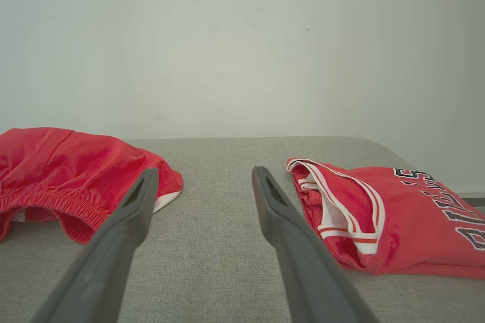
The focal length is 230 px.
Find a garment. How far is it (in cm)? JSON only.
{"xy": [53, 174], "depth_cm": 23.7}
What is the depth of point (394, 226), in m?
0.222
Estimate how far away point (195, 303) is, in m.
0.195
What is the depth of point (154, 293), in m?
0.204
